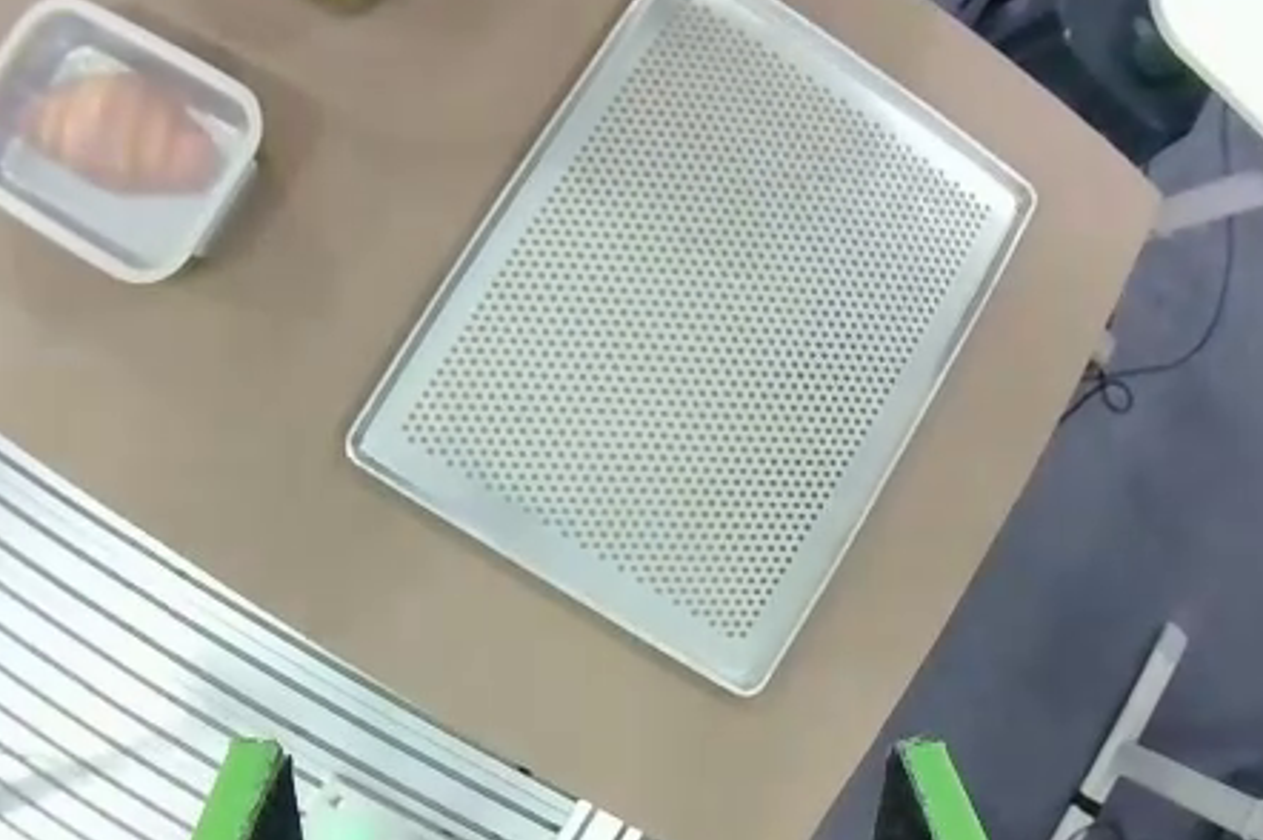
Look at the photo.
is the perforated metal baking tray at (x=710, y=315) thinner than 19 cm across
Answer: No.
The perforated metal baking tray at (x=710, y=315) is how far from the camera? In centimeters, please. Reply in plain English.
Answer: Somewhere near 65.0 cm.
